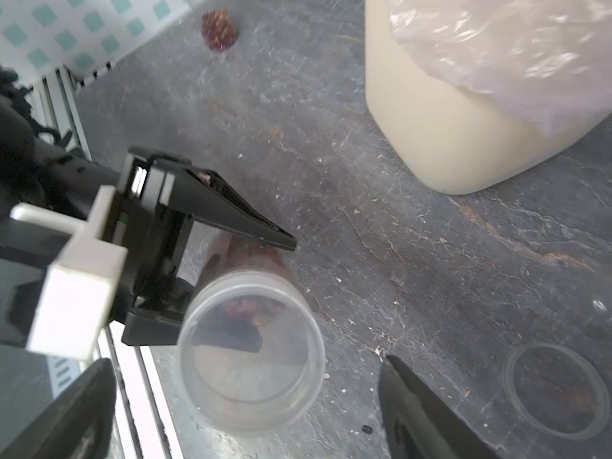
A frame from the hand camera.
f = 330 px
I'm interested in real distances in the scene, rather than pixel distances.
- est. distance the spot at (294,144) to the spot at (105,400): 38 cm
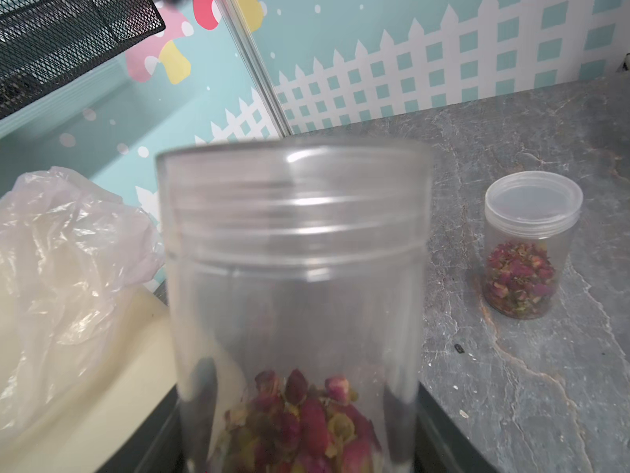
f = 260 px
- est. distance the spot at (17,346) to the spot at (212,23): 77 cm
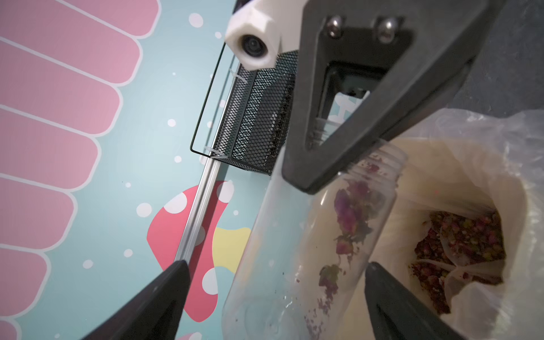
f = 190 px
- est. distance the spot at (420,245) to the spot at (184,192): 48 cm
